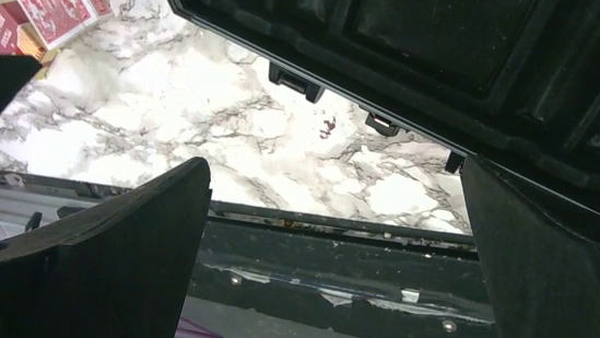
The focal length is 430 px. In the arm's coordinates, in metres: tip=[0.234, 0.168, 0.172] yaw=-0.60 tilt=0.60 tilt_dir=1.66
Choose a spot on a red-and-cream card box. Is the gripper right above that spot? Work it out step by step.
Red-and-cream card box: at (61, 0)
Where the gripper would land: (432, 58)
Gap right in the picture ≈ -0.335 m
Gap up in the picture ≈ 0.019 m
Picture right, in the arm's axes = (cos(yaw), sin(yaw)) = (cos(-0.60), sin(-0.60)) = (0.825, -0.565)
Picture up, in the arm's axes = (-sin(yaw), cos(yaw)) = (0.565, 0.825)
Move = gap right * picture right + gap up * picture up = -0.335 * (0.825, -0.565) + 0.019 * (0.565, 0.825) = (-0.266, 0.205) m
Target = tip + move = (0.234, 0.168) + (-0.266, 0.205) = (-0.032, 0.373) m
Length of the move = sqrt((-0.266)^2 + 0.205^2) = 0.336 m
Lined up (within 0.02 m)? 0.336 >= 0.02, so no
